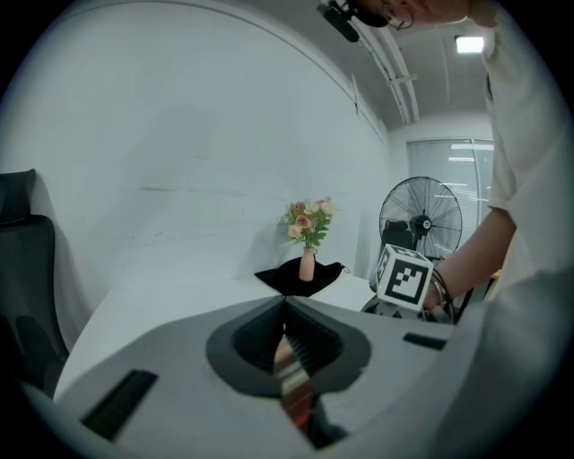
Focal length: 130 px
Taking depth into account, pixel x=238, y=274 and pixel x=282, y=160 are 51 centimetres apart.
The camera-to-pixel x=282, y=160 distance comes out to 55 centimetres.
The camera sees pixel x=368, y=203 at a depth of 122 centimetres.
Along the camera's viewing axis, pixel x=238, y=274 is 49 centimetres out.
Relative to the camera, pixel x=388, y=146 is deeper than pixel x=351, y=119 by 89 centimetres.
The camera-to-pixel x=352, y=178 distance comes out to 96 centimetres.
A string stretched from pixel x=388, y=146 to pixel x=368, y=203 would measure 161 centimetres.
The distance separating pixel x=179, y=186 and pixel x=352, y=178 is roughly 108 centimetres.
